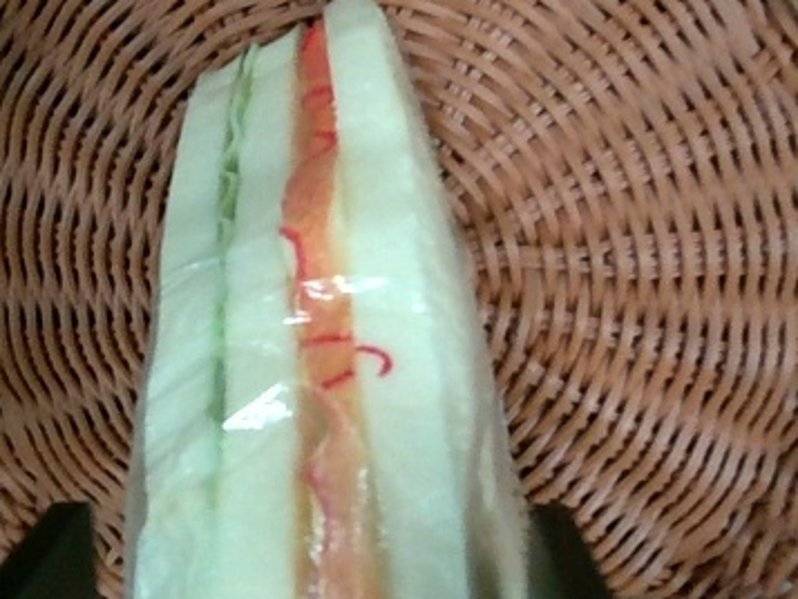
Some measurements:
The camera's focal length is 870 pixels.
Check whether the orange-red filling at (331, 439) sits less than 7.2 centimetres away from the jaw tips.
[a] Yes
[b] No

[a] Yes

